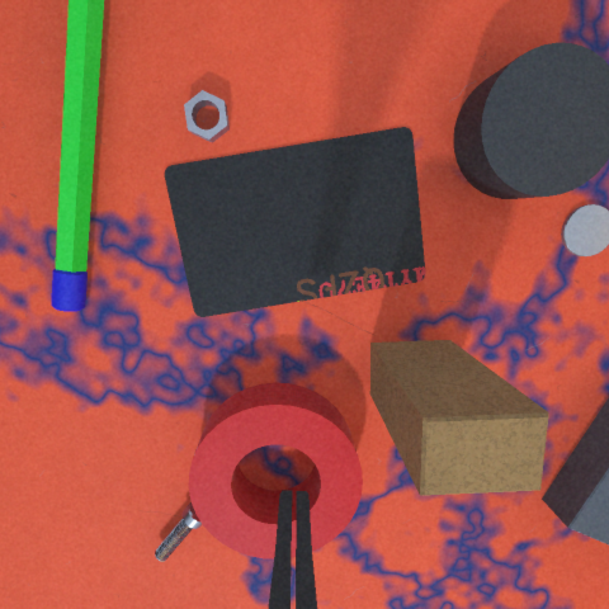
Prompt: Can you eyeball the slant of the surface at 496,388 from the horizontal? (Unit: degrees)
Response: 90°.

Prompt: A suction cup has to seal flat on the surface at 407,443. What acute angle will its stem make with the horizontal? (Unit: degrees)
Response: 0°.

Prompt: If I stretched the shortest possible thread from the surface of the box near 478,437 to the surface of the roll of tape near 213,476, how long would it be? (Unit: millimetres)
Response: 14 mm.

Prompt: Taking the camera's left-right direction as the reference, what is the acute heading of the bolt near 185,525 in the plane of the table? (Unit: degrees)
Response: 51°.

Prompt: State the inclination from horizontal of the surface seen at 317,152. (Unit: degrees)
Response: 0°.

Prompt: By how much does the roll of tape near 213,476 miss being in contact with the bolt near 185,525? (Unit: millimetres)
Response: 6 mm.

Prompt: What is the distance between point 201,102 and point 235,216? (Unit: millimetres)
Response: 37 mm.

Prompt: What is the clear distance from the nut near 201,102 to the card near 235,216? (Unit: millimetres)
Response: 5 mm.

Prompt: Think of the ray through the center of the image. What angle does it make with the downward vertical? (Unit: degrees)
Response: 12°.

